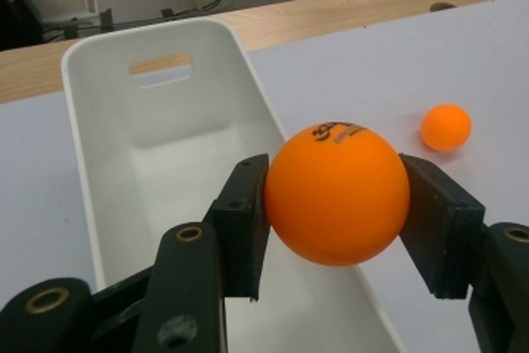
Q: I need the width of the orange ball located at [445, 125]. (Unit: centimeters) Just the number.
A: 3.8
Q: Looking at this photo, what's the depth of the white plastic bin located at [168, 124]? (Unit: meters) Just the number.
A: 0.253
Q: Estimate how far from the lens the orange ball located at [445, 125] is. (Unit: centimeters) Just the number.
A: 26.2
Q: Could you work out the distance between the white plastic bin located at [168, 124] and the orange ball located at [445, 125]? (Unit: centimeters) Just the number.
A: 22.5
